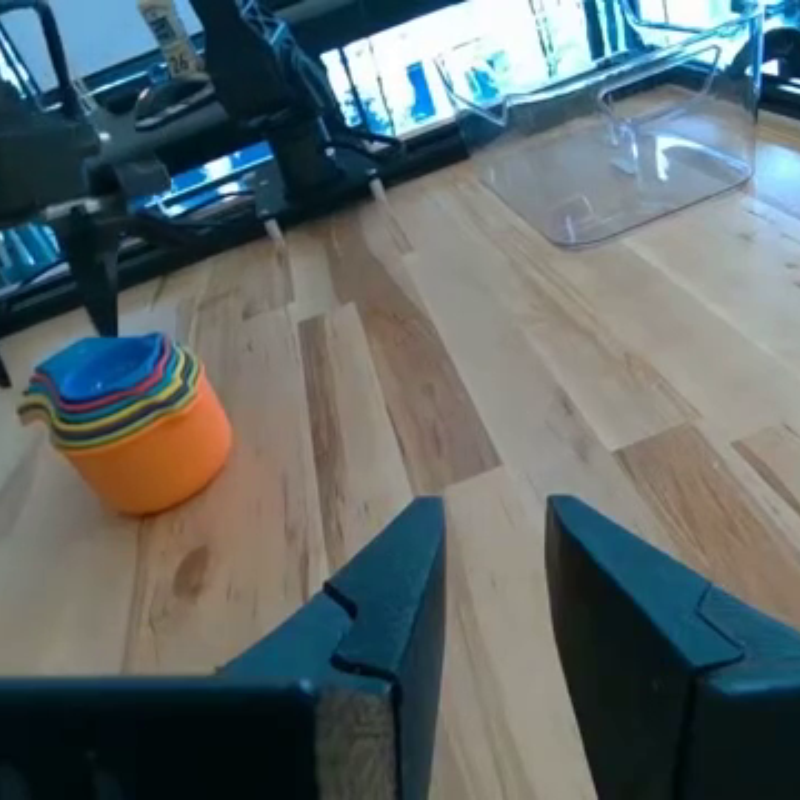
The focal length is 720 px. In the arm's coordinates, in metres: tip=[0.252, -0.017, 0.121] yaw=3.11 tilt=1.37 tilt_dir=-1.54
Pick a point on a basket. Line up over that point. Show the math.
Basket: pixel (643, 134)
Spot straight below the gripper: below the image
Error right in the image ≈ 0.107 m
Error up in the image ≈ 0.388 m
Image right, in the arm's axes = (cos(yaw), sin(yaw)) = (cos(3.11), sin(3.11)) = (-1.000, 0.032)
Image up, in the arm's axes = (-sin(yaw), cos(yaw)) = (-0.032, -1.000)
Move = error right * image right + error up * image up = 0.107 * (-1.000, 0.032) + 0.388 * (-0.032, -1.000) = (-0.119, -0.385) m
New position = tip + move = (0.252, -0.017) + (-0.119, -0.385) = (0.133, -0.402) m
Distance to move = sqrt((-0.119)^2 + (-0.385)^2) = 0.403 m
Lined up already (within 0.02 m)? 0.403 >= 0.02, so no
